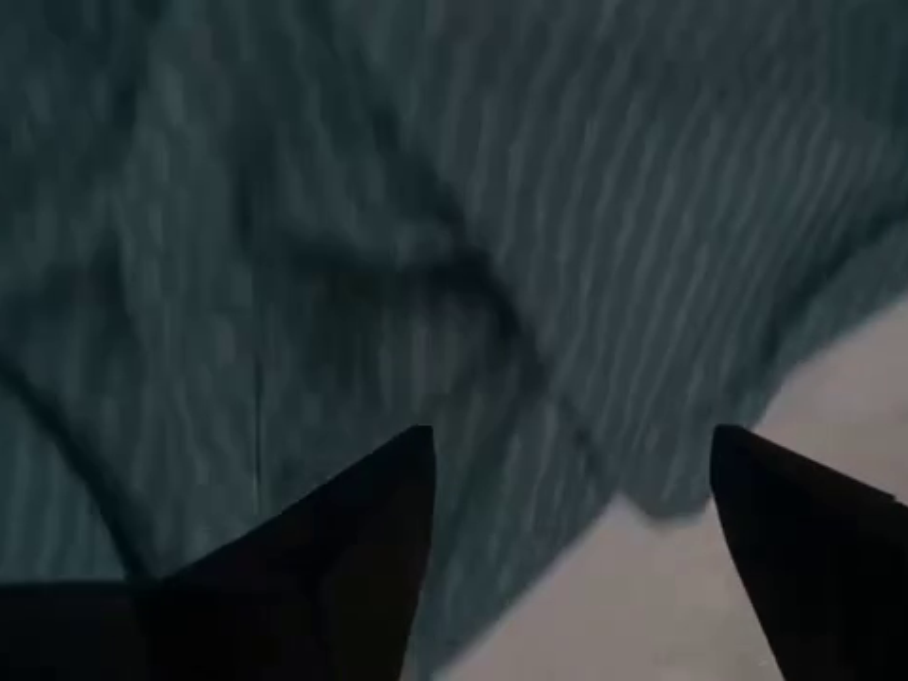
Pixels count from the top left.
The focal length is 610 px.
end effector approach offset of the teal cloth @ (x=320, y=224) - 5.0 centimeters
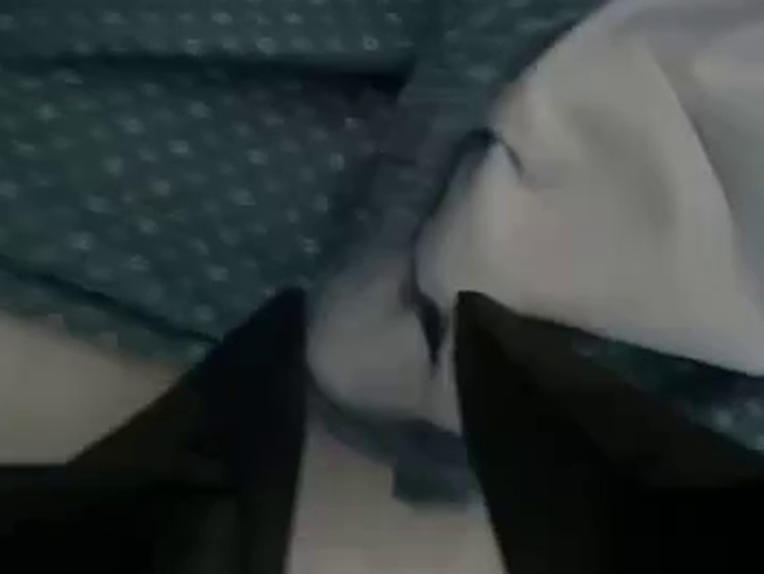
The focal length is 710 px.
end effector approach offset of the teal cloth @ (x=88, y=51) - 5.3 centimeters
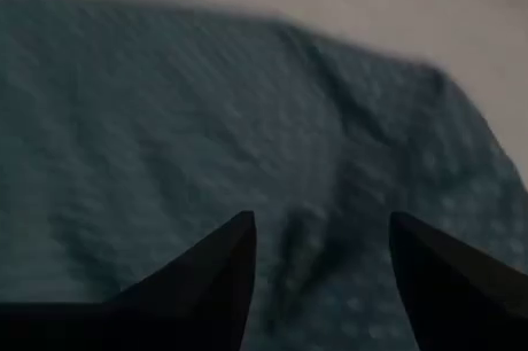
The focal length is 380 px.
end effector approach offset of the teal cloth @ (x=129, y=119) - 8.8 centimeters
